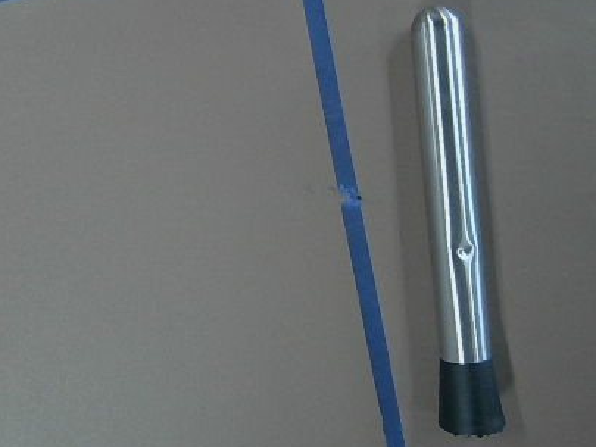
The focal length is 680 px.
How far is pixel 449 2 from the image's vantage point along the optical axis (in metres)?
0.34

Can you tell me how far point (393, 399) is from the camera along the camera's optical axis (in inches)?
14.49

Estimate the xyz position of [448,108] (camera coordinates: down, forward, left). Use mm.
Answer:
(-56, 335, -73)

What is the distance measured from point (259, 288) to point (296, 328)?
28 millimetres

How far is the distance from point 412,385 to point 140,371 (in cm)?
14.2

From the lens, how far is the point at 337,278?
0.36 metres

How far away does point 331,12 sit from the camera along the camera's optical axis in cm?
34.0

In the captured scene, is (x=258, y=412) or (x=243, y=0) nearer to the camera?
(x=243, y=0)

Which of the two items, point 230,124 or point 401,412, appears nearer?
point 230,124

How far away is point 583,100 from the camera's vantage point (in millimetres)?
352

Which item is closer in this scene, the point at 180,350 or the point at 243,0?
the point at 243,0

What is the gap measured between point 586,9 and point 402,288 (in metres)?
0.17

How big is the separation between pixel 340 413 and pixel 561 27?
0.23 metres

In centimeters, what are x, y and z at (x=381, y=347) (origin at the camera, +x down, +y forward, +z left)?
(6.4, 36.4, -4.3)

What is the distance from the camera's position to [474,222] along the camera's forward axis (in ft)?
1.12

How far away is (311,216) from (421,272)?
64mm

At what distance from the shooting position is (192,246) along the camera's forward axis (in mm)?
352

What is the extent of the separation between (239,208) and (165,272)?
0.05 metres

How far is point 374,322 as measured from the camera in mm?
362

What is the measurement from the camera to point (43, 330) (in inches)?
13.97

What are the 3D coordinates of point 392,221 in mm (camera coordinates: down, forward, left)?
(-1, 355, -48)
